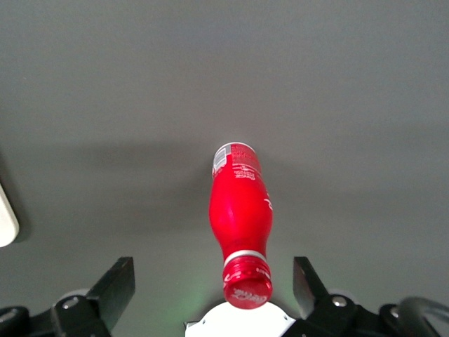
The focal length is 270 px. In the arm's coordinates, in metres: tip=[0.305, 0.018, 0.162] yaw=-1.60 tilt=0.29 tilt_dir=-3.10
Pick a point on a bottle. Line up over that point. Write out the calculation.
Bottle: at (240, 210)
Where the gripper would land: (212, 220)
Offset right in the image ≈ 0.020 m
Offset up in the image ≈ 0.012 m
Image right, in the arm's axes = (cos(yaw), sin(yaw)) = (cos(-1.60), sin(-1.60)) = (-0.029, -1.000)
Image up, in the arm's axes = (-sin(yaw), cos(yaw)) = (1.000, -0.029)
Move = offset right × image right + offset up × image up = 0.020 × (-0.029, -1.000) + 0.012 × (1.000, -0.029) = (0.011, -0.020) m
Goal = tip + move = (0.305, 0.018) + (0.011, -0.020) = (0.316, -0.002) m
Distance to move = √(0.011² + (-0.020)²) = 0.023 m
Lined up before moving (within 0.02 m)? 0.023 ≥ 0.02, so no
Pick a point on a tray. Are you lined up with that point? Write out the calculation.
Tray: at (6, 219)
Where the gripper would land: (212, 220)
Offset right in the image ≈ -0.266 m
Offset up in the image ≈ -0.076 m
Image right, in the arm's axes = (cos(yaw), sin(yaw)) = (cos(-1.60), sin(-1.60)) = (-0.029, -1.000)
Image up, in the arm's axes = (-sin(yaw), cos(yaw)) = (1.000, -0.029)
Move = offset right × image right + offset up × image up = -0.266 × (-0.029, -1.000) + (-0.076) × (1.000, -0.029) = (-0.068, 0.268) m
Goal = tip + move = (0.305, 0.018) + (-0.068, 0.268) = (0.237, 0.286) m
Distance to move = √((-0.068)² + 0.268²) = 0.276 m
Lined up (within 0.02 m)? 0.276 ≥ 0.02, so no
